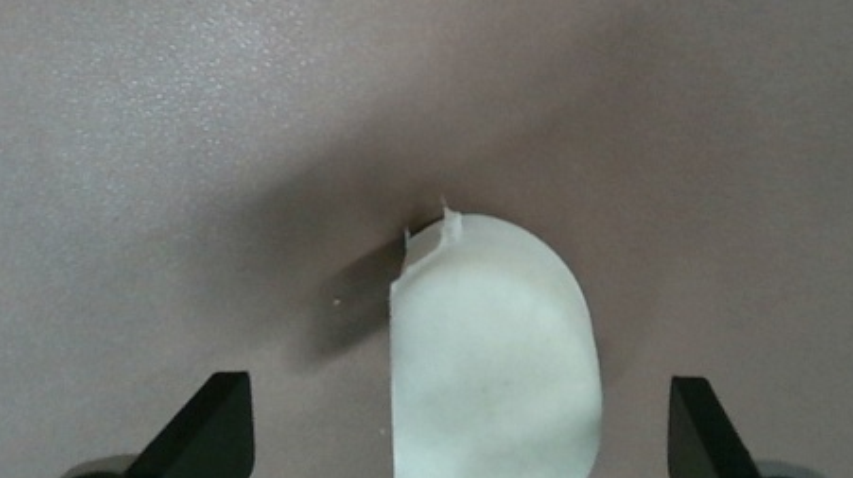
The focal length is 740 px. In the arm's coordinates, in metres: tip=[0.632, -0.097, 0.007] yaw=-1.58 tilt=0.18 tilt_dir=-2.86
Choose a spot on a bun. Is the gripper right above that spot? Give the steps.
Bun: at (496, 384)
Spot straight below the gripper: (459, 421)
Offset right in the image ≈ 0.008 m
Offset up in the image ≈ 0.025 m
Image right, in the arm's axes = (cos(yaw), sin(yaw)) = (cos(-1.58), sin(-1.58)) = (-0.009, -1.000)
Image up, in the arm's axes = (-sin(yaw), cos(yaw)) = (1.000, -0.009)
Move = offset right × image right + offset up × image up = 0.008 × (-0.009, -1.000) + 0.025 × (1.000, -0.009) = (0.025, -0.008) m
Target = tip + move = (0.632, -0.097) + (0.025, -0.008) = (0.657, -0.105) m
Length of the move = √(0.025² + (-0.008)²) = 0.026 m
Lined up (within 0.02 m)? 0.026 ≥ 0.02, so no
